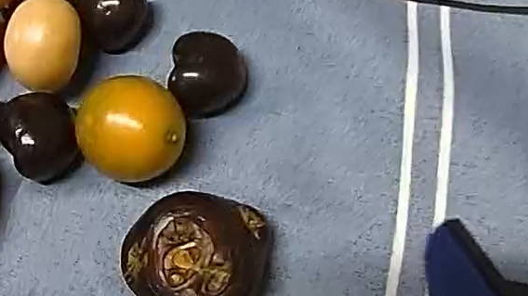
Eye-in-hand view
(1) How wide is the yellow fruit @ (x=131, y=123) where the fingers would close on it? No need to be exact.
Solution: Maybe 4cm.
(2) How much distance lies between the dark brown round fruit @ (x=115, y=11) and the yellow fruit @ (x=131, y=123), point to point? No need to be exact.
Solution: It comes to 6cm.
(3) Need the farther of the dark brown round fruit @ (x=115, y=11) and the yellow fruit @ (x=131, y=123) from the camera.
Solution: the dark brown round fruit
